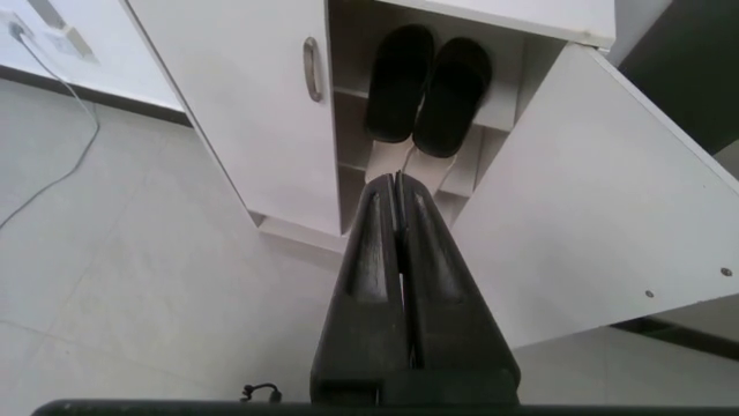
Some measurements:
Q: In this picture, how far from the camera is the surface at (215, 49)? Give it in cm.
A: 51.9 centimeters.
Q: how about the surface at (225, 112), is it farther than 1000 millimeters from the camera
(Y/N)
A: N
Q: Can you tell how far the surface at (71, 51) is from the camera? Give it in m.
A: It's about 1.138 meters away.
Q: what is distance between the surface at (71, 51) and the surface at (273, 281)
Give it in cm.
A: ~92.5 centimeters
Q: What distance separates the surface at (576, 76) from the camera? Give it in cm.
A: 40.9 centimeters, roughly.
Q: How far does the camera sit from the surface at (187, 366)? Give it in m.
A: I'd say 1.063 meters.
